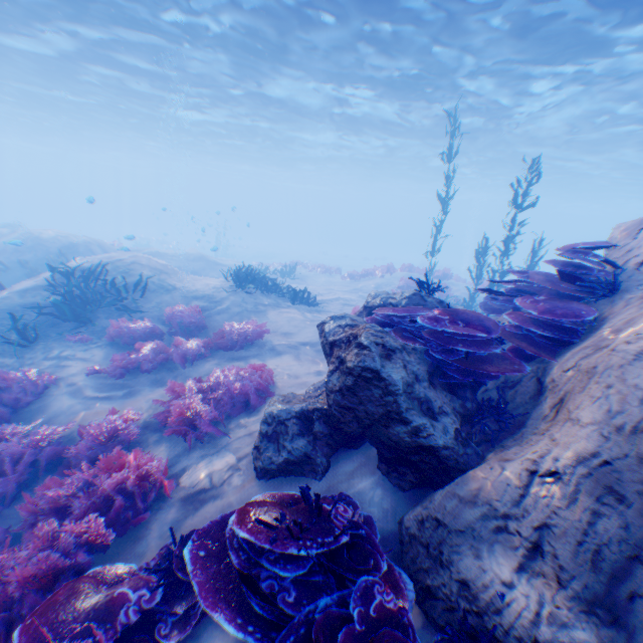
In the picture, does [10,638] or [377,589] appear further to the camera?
[10,638]

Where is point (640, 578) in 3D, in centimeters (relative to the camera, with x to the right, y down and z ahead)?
(219, 176, 221)

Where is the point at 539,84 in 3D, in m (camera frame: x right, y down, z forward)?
(10.82, -11.77, 16.00)

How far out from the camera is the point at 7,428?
569 centimetres

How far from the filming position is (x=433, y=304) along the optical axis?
636 centimetres

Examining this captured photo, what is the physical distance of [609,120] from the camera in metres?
19.5

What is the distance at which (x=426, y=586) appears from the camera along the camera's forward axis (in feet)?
9.41

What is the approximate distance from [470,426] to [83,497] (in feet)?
16.9

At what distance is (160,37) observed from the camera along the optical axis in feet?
49.8

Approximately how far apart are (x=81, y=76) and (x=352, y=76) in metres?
18.1

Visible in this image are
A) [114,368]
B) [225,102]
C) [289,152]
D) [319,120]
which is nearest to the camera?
[114,368]

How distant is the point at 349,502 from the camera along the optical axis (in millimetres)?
3582

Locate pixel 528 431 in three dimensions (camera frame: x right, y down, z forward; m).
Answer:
(2.18, 1.16, 3.38)

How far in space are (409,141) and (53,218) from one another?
7882cm

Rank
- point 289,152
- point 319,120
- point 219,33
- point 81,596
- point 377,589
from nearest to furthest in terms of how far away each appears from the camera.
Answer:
point 377,589
point 81,596
point 219,33
point 319,120
point 289,152

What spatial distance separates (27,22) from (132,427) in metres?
21.0

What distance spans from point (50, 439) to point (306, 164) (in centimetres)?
4746

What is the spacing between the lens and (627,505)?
93.2 inches

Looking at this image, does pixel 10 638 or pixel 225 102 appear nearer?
pixel 10 638

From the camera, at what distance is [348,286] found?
65.0 feet

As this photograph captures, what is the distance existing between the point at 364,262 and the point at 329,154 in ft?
50.3

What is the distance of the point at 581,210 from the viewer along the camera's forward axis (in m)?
69.4

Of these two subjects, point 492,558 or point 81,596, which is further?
point 81,596
